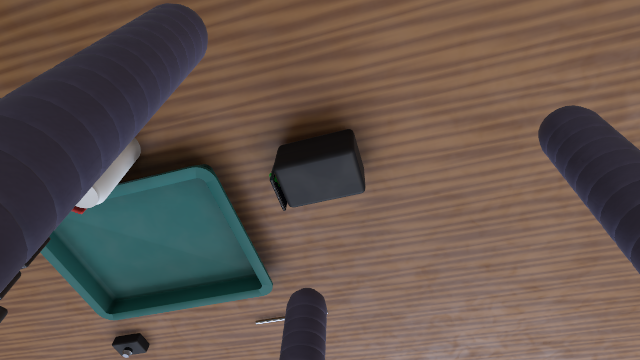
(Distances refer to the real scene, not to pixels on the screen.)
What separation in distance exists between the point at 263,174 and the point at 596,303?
521 mm

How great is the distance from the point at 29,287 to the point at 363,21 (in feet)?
2.100

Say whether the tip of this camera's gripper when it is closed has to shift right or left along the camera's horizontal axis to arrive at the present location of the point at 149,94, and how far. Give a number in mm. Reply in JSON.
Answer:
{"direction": "left", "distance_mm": 42}

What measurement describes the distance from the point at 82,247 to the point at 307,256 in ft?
1.047

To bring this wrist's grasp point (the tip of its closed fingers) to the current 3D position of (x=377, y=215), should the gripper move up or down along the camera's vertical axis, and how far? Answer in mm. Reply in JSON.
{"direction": "down", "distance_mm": 50}

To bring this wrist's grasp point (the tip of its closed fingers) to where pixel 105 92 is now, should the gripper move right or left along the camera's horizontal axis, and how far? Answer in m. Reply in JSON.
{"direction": "left", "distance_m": 0.044}

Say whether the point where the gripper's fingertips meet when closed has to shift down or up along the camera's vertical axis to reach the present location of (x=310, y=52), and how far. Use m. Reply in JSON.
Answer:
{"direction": "up", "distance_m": 0.124}

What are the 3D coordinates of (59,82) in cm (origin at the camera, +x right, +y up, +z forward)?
(-3.9, 1.4, 6.1)

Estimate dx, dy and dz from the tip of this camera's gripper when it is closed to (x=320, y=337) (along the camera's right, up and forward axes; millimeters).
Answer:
(-10, -63, 13)

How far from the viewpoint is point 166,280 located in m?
0.613

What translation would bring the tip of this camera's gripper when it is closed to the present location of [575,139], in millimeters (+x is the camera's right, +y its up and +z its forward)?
(56, 6, -34)

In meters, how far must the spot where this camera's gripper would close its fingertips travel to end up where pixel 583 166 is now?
0.067

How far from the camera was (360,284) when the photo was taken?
603 millimetres

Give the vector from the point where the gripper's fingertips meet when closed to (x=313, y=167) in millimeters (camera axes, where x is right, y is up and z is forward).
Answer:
(-17, 9, 290)

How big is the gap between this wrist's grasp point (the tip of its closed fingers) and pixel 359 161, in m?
0.306

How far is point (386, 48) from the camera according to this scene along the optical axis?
0.406m

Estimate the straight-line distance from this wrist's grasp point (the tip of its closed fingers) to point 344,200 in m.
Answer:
0.377

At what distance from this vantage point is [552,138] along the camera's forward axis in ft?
0.376

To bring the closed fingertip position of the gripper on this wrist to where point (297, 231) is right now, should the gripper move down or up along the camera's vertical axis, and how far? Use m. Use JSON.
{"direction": "down", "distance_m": 0.073}

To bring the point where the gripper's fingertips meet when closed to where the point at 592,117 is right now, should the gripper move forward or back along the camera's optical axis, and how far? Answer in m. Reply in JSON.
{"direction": "back", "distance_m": 0.030}
